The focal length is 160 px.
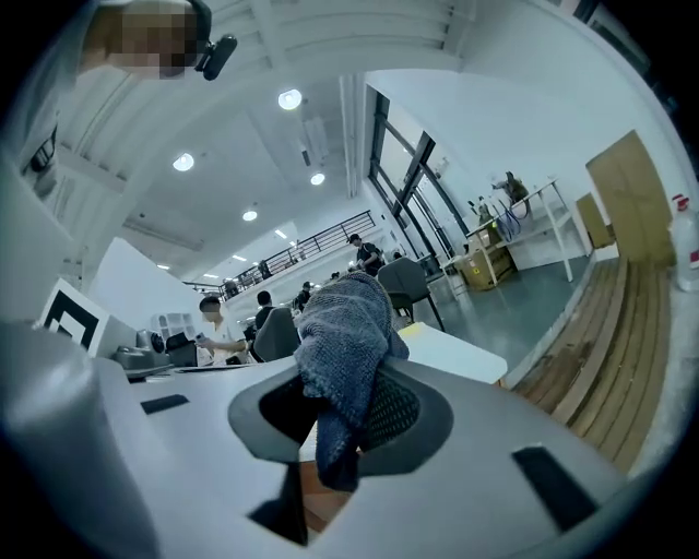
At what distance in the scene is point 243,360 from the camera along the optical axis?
1.24m

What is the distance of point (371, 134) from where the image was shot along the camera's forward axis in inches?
156.48

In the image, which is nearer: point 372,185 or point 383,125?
point 383,125

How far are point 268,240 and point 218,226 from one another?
79.88 inches

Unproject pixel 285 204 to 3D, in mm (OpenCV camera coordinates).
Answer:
(-2422, -2761, 6079)

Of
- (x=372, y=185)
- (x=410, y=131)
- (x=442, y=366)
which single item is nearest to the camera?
(x=442, y=366)

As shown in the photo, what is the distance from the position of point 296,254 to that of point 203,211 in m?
3.74

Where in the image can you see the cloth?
[344, 329]

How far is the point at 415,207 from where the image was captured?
417.6 centimetres

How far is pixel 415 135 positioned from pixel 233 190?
5344 mm

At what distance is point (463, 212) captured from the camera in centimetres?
267.0

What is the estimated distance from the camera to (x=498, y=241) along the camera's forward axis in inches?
64.16

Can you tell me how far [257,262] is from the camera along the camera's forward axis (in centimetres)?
639.3

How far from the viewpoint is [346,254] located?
6.26 metres

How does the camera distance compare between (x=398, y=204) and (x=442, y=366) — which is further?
(x=398, y=204)

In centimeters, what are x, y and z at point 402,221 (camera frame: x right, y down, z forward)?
(192.1, -180.7, 533.2)

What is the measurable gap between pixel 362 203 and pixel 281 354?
22.319 ft

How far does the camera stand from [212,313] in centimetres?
132.8
